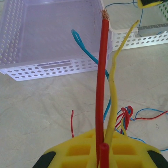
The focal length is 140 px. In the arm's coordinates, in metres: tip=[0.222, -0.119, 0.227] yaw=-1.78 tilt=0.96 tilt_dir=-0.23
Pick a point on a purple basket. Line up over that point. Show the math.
Purple basket: at (42, 68)
Spot straight below the gripper: (98, 151)
Gap right in the picture ~ -0.124 m
Gap up in the picture ~ 0.166 m
Picture right, in the arm's axes = (cos(yaw), sin(yaw)) = (cos(-1.78), sin(-1.78)) = (-0.208, -0.978)
Picture up, in the arm's axes = (-sin(yaw), cos(yaw)) = (0.978, -0.208)
Move = gap right * picture right + gap up * picture up = -0.124 * (-0.208, -0.978) + 0.166 * (0.978, -0.208) = (0.188, 0.087) m
Goal = tip + move = (0.222, -0.119) + (0.188, 0.087) = (0.410, -0.032) m
Distance to move = sqrt(0.188**2 + 0.087**2) = 0.207 m
Lined up before moving (within 0.02 m)? 0.207 >= 0.02, so no
